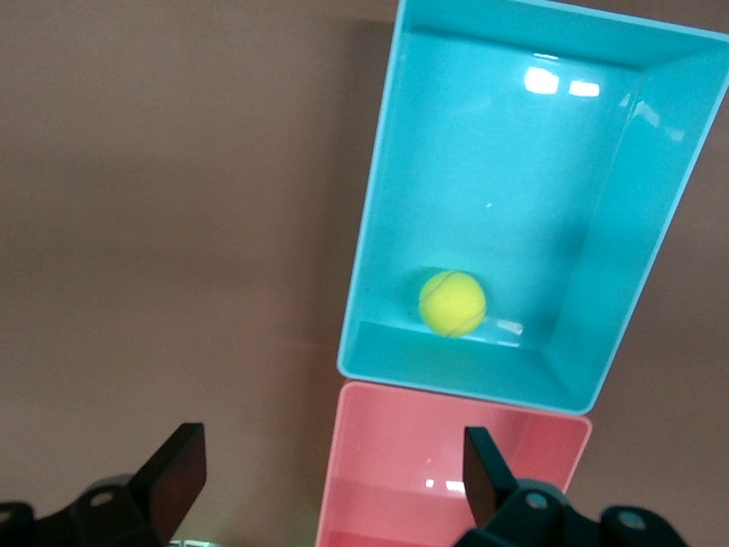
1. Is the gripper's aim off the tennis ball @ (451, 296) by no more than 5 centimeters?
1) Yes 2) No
2
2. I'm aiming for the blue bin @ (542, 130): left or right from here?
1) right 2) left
1
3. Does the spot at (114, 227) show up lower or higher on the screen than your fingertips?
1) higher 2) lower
1
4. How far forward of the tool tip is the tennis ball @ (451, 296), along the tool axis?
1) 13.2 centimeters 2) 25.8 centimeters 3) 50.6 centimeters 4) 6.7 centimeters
2
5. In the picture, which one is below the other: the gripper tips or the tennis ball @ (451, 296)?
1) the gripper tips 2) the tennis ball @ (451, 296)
1
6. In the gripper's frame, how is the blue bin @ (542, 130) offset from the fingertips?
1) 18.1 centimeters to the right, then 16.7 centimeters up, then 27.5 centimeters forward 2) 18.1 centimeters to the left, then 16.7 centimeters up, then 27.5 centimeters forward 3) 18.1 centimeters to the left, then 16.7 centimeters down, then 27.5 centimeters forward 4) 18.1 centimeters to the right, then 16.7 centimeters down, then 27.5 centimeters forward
1
